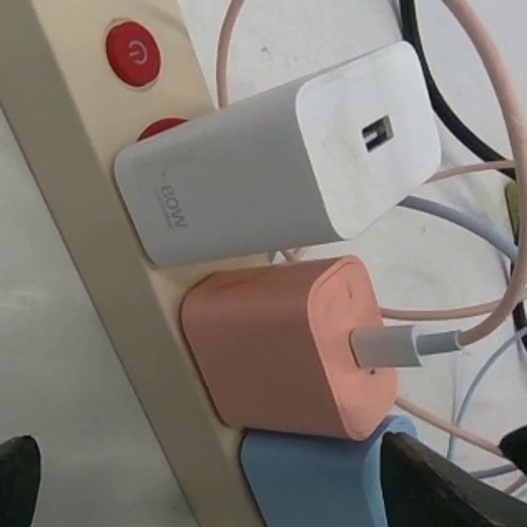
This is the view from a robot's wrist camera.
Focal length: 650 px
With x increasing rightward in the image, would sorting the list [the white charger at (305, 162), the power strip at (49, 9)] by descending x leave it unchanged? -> Yes
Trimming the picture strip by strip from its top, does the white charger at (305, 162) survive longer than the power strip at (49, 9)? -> Yes
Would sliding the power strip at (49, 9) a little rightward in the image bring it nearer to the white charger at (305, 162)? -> Yes
